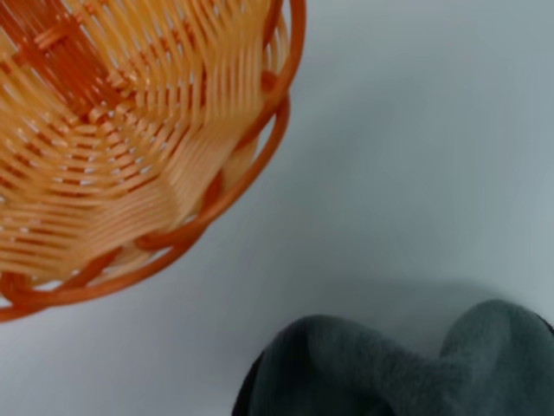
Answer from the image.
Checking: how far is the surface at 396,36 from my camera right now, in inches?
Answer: approx. 12.2 in
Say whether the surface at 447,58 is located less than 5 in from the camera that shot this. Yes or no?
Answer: no
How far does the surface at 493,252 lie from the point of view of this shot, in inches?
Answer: approx. 11.6 in
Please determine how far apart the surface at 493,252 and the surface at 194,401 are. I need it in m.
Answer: approx. 0.179 m
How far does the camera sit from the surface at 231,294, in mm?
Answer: approx. 287 mm
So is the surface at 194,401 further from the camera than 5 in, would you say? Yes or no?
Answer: yes
